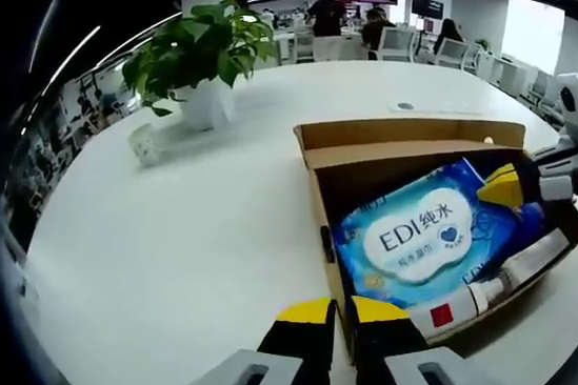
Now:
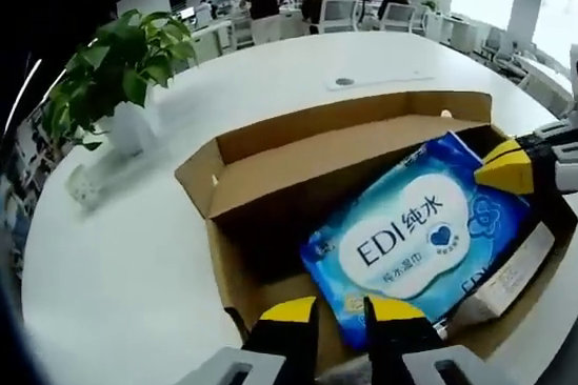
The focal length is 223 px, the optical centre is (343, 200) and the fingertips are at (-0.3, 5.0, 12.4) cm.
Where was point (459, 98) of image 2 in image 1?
[500, 127]
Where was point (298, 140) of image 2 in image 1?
[360, 144]
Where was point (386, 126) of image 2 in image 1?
[432, 143]
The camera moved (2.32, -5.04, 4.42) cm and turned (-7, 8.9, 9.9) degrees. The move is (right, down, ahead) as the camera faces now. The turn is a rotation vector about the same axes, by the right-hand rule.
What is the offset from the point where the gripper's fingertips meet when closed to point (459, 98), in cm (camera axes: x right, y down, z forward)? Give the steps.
Match in image 1: (500, 127)
Lens distortion: too large to triangulate
Depth ≈ 24.0 cm
Right of the camera ≈ 15.2 cm
Down from the camera ≈ -13.3 cm
From the fingertips = (right, down, depth) − fingertips = (15.2, -13.3, 24.0) − (-0.3, 5.0, 12.4) = (15.5, -18.3, 11.6) cm
Between the fingers? no
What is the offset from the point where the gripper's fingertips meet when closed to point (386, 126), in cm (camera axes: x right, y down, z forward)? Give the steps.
Match in image 1: (432, 143)
Lens distortion: too large to triangulate
Depth ≈ 26.3 cm
Right of the camera ≈ 5.4 cm
Down from the camera ≈ -9.1 cm
From the fingertips = (right, down, depth) − fingertips = (5.4, -9.1, 26.3) − (-0.3, 5.0, 12.4) = (5.7, -14.1, 13.9) cm
Between the fingers? no
